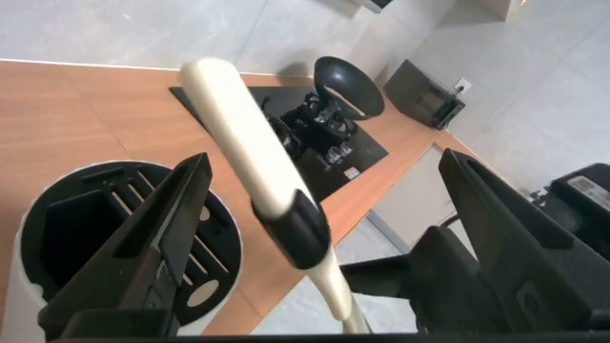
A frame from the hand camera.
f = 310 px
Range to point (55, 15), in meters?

0.49

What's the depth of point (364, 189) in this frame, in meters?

0.85

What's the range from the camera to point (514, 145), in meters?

1.75

